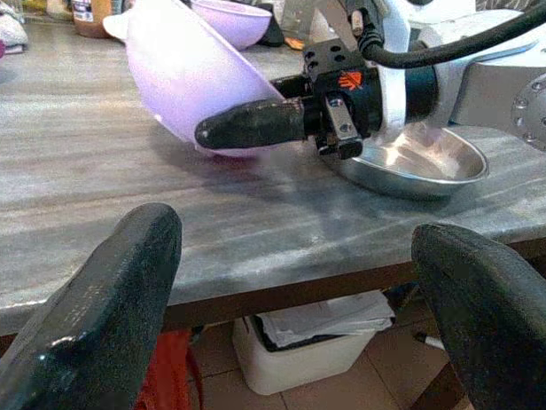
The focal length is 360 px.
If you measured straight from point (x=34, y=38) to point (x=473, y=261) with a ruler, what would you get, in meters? Best guess: 0.587m.
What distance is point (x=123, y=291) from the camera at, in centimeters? Estimated at 6.4cm.
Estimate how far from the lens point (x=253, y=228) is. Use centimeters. Approximately 21.5cm.
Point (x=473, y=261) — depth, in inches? It's roughly 2.9in from the lens.
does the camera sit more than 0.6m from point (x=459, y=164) Nope
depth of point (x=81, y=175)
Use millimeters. The camera is 230mm from point (x=81, y=175).
